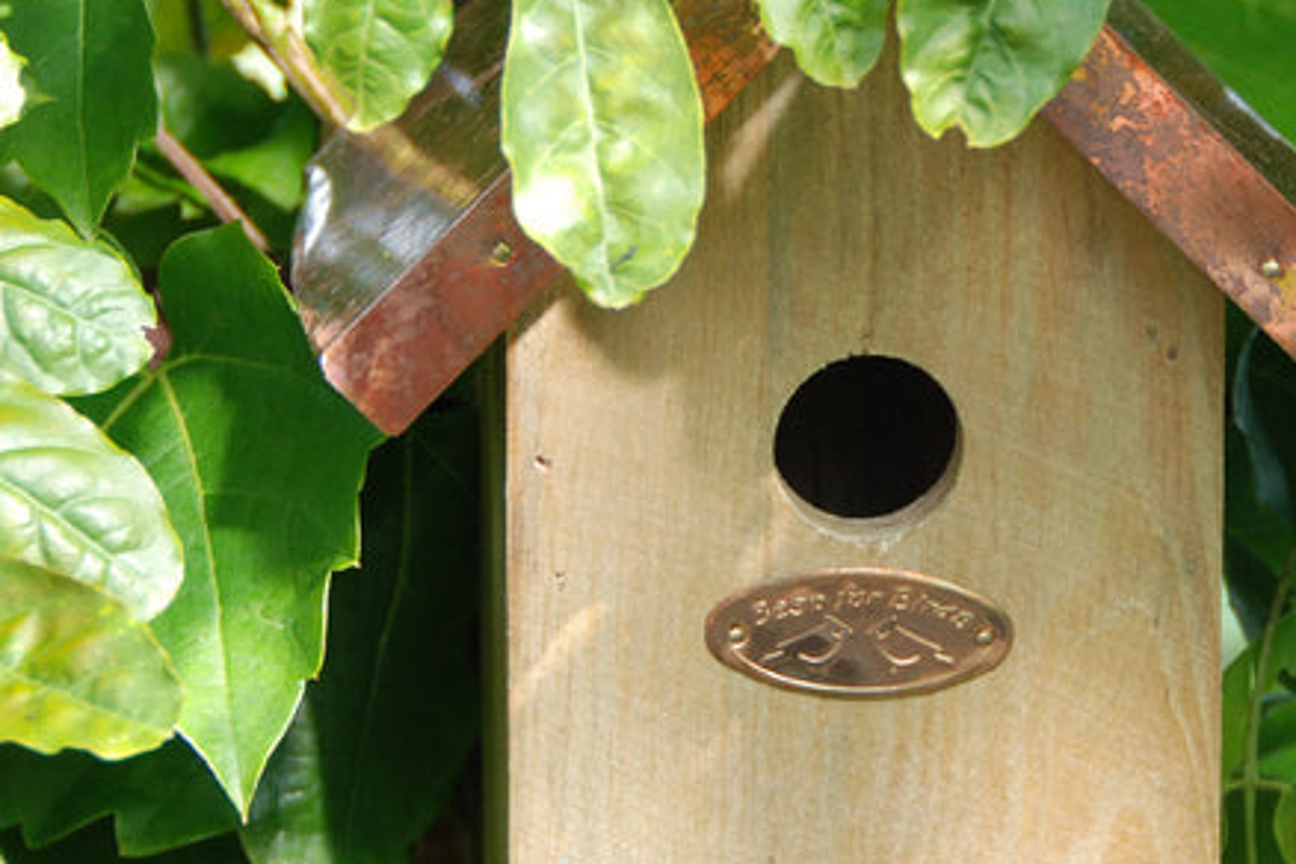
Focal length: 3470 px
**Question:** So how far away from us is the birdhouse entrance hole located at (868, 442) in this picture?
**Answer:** About 0.658 m from the camera.

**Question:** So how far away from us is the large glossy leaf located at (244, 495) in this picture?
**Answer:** About 0.548 m from the camera.

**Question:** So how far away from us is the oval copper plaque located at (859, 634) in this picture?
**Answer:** About 0.532 m from the camera.

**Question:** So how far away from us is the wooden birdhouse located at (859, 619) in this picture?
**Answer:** About 0.531 m from the camera.

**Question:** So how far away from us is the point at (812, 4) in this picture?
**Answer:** About 0.470 m from the camera.

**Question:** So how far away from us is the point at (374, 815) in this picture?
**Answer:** About 0.618 m from the camera.

